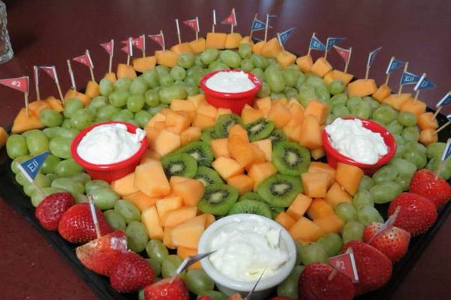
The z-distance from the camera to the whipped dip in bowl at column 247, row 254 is 17.2 in.
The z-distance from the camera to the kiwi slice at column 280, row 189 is 21.8 in.
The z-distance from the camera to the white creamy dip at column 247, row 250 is 17.2 in.
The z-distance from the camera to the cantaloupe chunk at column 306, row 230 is 19.7 in.
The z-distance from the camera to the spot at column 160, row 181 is 20.6 in.
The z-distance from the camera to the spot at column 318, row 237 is 19.6 in.
